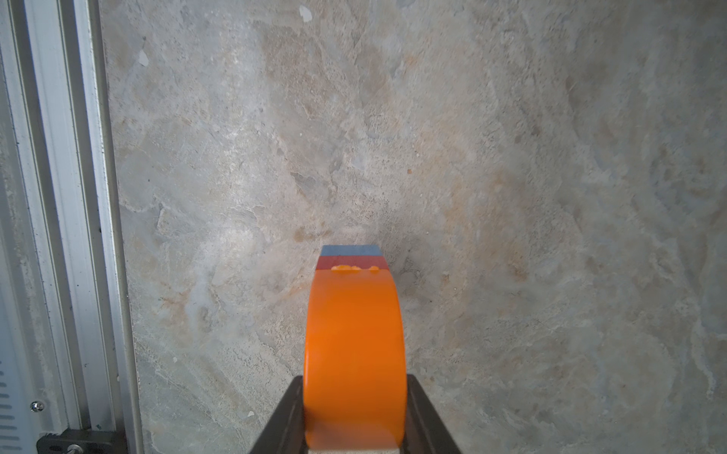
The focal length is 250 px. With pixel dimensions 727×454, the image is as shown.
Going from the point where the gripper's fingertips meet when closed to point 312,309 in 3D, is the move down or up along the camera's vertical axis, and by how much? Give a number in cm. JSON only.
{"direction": "up", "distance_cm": 2.9}

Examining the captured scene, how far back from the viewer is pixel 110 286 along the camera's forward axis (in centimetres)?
20.5

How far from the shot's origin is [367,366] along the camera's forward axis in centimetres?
7.7

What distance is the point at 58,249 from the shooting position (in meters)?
0.196

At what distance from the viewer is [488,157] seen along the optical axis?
0.635 ft

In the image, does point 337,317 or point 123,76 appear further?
point 123,76

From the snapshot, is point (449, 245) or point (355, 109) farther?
point (449, 245)

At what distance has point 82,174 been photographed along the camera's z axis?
18.5 cm

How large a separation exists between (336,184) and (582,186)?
0.194 m

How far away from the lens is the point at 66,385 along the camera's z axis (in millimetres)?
224

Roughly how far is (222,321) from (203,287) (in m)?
0.031

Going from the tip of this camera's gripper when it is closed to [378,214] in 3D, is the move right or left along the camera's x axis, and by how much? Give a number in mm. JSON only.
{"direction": "right", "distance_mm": 19}

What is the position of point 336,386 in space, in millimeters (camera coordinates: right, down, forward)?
(-5, 40, 75)

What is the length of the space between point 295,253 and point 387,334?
137 mm

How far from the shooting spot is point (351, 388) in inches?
2.97

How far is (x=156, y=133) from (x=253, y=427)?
0.247m

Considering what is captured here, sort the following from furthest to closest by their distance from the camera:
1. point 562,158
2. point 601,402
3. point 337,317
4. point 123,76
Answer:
1. point 601,402
2. point 562,158
3. point 123,76
4. point 337,317

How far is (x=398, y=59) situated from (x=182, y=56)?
14.6 centimetres

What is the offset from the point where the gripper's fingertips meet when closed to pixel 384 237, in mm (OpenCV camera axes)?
(25, -53, 109)

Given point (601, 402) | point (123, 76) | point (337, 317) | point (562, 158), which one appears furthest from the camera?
point (601, 402)

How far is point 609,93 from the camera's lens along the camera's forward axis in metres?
0.186

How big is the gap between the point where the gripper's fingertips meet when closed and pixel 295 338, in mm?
138

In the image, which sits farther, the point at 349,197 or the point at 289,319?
the point at 289,319

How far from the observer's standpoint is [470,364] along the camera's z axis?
0.233 metres

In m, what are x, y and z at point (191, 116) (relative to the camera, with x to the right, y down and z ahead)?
(-0.114, -0.082, 0.180)

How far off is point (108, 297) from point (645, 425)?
0.510m

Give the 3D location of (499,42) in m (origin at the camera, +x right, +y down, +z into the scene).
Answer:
(0.102, -0.128, 0.177)
